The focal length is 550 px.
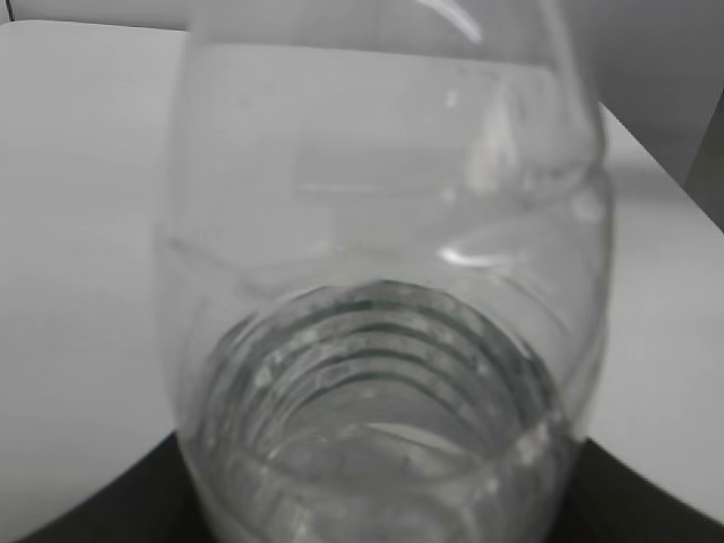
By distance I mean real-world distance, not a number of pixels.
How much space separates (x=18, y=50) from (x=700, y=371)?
550 millimetres

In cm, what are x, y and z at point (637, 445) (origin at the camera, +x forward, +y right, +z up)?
(17.8, 8.7, -6.1)

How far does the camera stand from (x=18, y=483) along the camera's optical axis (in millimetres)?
149

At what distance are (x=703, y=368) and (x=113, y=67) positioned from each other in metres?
0.460

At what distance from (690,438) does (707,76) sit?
524mm

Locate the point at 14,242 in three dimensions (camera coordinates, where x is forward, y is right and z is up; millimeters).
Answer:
(247, -153, 5)

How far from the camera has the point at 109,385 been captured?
180mm

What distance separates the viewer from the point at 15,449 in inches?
6.22

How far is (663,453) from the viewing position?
0.176 m

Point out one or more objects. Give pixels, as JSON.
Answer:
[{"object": "bottle", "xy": [385, 341]}]

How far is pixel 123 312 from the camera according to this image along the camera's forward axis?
0.213 m

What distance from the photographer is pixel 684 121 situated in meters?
0.605

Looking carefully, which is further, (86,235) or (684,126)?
(684,126)

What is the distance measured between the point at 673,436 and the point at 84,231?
0.822 feet

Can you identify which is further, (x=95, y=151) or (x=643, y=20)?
(x=643, y=20)

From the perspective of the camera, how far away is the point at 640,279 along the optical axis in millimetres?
254

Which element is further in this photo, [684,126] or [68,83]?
[684,126]

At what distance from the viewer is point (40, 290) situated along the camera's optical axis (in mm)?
220
